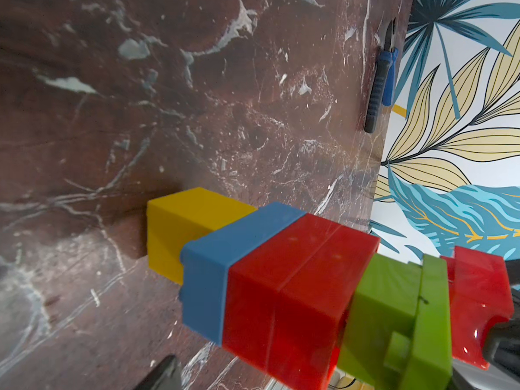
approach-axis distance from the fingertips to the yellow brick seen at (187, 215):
4.7cm
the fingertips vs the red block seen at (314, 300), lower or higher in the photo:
lower
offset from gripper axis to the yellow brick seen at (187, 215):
4.9cm left, 2.6cm up
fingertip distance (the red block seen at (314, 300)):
2.4cm
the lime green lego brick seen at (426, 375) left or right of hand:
right
